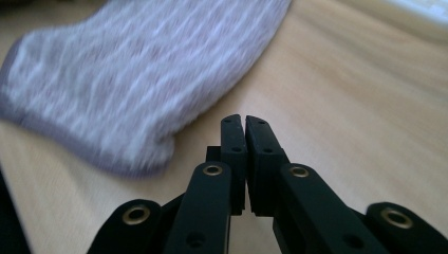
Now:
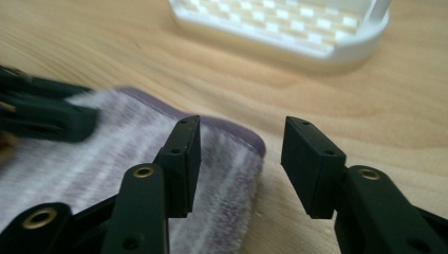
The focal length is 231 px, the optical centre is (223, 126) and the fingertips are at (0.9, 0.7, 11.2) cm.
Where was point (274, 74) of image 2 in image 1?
[388, 31]
